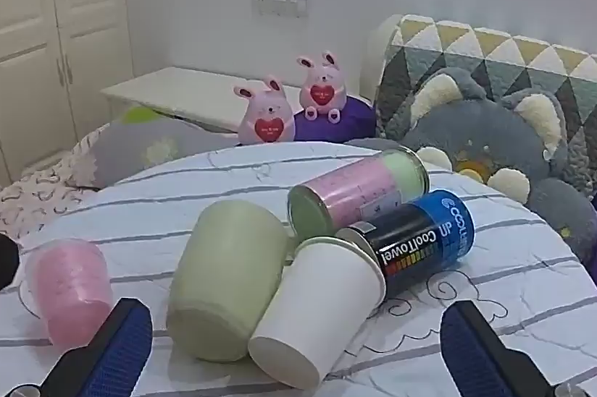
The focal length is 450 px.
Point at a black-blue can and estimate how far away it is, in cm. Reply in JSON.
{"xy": [420, 238], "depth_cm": 33.5}
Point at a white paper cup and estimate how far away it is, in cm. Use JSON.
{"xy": [332, 283], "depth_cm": 28.6}
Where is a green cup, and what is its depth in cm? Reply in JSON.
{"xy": [227, 277], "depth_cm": 28.8}
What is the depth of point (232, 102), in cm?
148.8
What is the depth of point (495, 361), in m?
0.084
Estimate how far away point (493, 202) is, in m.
0.471
